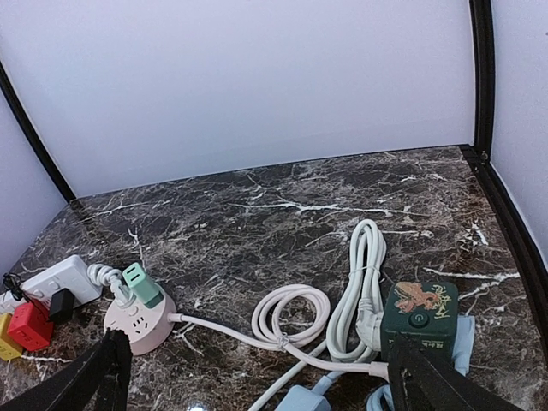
### If the dark green cube at <421, 310> were pushed sideways until it fit snugly against the green plug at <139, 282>, which way would it travel in the photo, left or right?
Options: right | left
left

### If a divider were set up midway between the dark green cube at <421, 310> and the green plug, which compartment would the green plug end up in, from the camera's view: left or right?
Options: right | left
left

### First claim: the green plug is nearer the camera than the dark green cube at <421, 310>. Second claim: the dark green cube at <421, 310> is nearer the camera than the green plug. Which is true, the second claim or the first claim?
Options: the first claim | the second claim
the second claim

